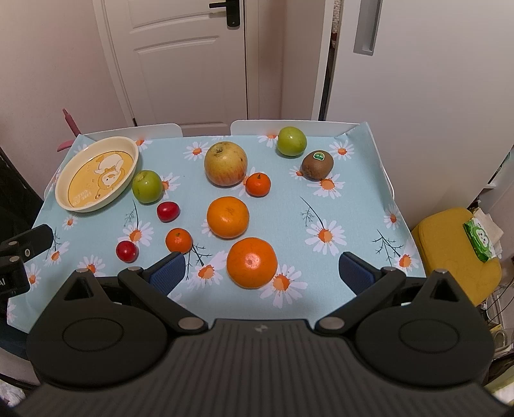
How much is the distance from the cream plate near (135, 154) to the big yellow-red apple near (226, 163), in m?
I'd say 0.196m.

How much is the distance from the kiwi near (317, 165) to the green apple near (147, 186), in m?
I'd say 0.275m.

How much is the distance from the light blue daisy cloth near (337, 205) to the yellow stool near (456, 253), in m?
I'd say 0.686m.

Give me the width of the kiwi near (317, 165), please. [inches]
1.9in

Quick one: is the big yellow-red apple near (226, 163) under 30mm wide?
no

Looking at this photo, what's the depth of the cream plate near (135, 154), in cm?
Estimated at 41.1cm.

